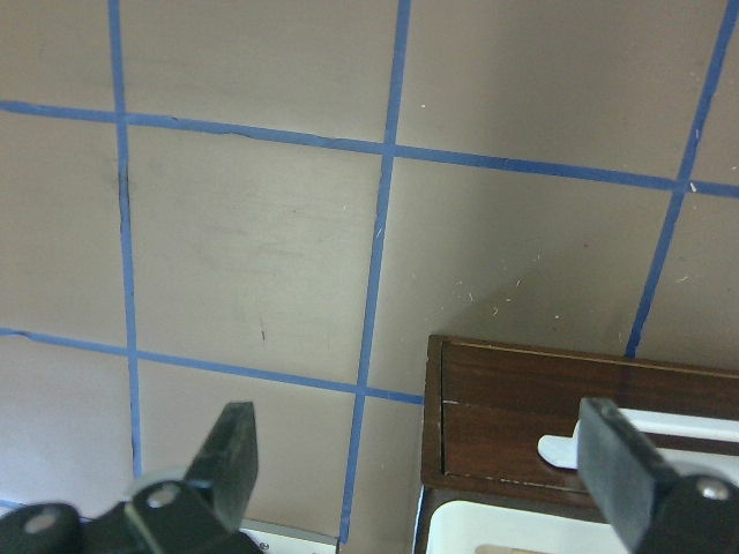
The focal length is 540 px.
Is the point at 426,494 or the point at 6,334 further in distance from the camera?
the point at 6,334

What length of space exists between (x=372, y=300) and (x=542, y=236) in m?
0.16

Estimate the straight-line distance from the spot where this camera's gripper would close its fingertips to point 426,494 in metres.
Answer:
0.17

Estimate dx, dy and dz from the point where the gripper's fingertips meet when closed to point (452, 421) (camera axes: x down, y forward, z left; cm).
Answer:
(6.0, 20.5, -3.8)

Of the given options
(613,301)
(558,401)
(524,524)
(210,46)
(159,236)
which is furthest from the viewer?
(159,236)

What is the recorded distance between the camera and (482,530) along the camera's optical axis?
0.30m

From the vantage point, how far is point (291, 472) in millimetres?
568

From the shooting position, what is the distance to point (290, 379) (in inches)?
20.94

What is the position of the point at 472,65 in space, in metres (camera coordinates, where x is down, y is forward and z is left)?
(-0.165, 0.423, -0.074)

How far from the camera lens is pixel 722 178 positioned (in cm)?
42.8

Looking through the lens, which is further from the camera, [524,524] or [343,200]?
[343,200]

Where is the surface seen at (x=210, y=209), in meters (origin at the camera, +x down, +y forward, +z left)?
(-0.060, 0.486, 0.151)

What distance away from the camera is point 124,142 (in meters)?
0.48

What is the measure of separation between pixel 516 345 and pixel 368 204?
0.18 metres

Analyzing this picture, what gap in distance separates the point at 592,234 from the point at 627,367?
120 millimetres

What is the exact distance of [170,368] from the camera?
0.55 metres

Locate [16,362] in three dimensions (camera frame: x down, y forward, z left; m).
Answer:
(0.092, 0.567, 0.381)

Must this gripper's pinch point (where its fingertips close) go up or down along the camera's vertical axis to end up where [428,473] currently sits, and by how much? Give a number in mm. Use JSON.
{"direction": "down", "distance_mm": 77}

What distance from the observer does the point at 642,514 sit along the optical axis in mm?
105

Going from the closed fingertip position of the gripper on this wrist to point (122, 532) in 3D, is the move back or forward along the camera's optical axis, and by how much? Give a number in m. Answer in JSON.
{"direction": "back", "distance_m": 0.065}

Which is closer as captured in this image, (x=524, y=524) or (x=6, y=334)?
(x=524, y=524)

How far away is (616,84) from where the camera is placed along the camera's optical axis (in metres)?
0.41

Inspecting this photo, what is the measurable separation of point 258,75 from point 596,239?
31.3 centimetres

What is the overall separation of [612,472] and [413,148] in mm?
360

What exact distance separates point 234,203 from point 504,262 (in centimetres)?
24.3

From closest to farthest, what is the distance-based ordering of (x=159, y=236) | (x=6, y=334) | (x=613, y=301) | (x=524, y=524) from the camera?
1. (x=524, y=524)
2. (x=613, y=301)
3. (x=159, y=236)
4. (x=6, y=334)

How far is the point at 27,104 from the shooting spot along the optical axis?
476 mm
